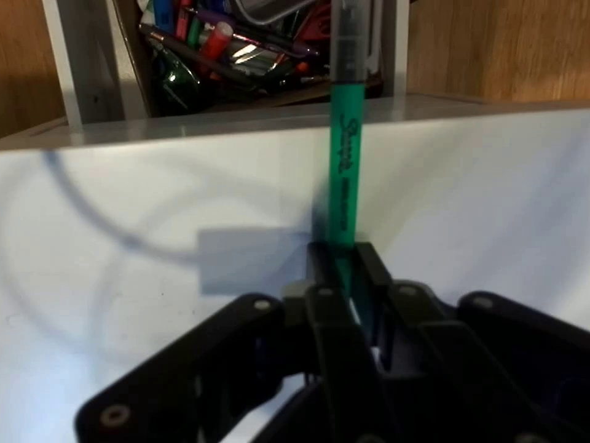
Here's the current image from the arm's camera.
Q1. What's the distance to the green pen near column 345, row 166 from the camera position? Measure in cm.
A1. 15.8

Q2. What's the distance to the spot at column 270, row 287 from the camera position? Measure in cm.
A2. 17.7

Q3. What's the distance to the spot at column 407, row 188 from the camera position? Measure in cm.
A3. 17.4

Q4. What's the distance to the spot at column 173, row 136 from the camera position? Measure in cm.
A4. 15.8

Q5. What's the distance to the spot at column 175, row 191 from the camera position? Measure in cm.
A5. 15.9

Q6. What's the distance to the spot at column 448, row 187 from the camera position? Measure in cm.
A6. 17.6

